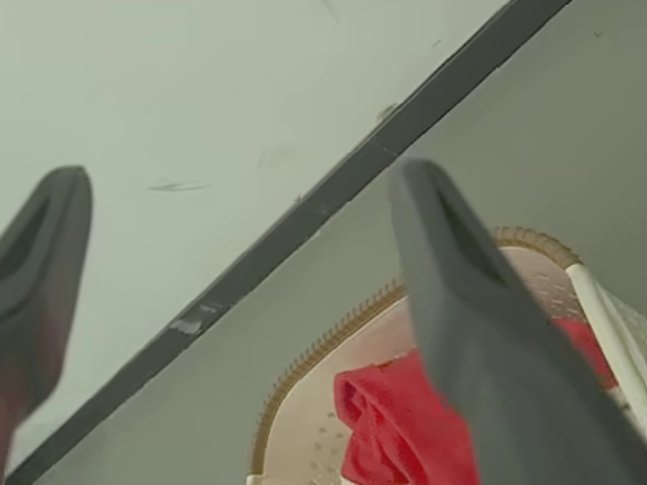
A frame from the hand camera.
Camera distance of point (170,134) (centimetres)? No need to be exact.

72 centimetres

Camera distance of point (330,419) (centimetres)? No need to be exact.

60 centimetres

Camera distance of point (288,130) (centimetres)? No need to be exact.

74 centimetres

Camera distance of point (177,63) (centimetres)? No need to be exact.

65 centimetres

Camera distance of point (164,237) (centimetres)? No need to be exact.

84 centimetres

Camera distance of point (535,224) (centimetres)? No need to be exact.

65 centimetres

